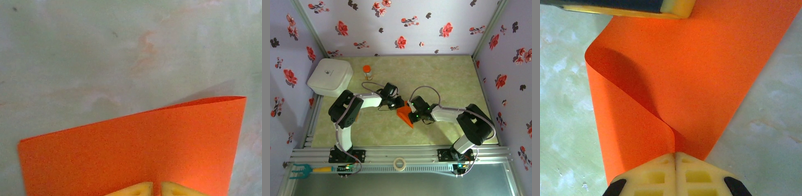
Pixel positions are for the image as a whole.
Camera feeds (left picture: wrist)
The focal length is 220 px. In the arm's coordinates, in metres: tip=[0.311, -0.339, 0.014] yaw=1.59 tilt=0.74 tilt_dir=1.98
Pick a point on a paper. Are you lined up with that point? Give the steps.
Paper: pixel (132, 150)
Where the gripper would land if it went straight down: (156, 178)
Error right in the picture ≈ -0.014 m
Error up in the picture ≈ 0.018 m
Picture right, in the arm's axes = (cos(yaw), sin(yaw)) = (cos(1.59), sin(1.59)) = (-0.019, 1.000)
Picture up, in the arm's axes = (-sin(yaw), cos(yaw)) = (-1.000, -0.019)
Move = error right × picture right + error up × picture up = -0.014 × (-0.019, 1.000) + 0.018 × (-1.000, -0.019) = (-0.018, -0.014) m
Target = tip + move = (0.311, -0.339) + (-0.018, -0.014) = (0.293, -0.353) m
Length of the move = √((-0.018)² + (-0.014)²) = 0.023 m
Lined up (within 0.02 m)? 0.023 ≥ 0.02, so no
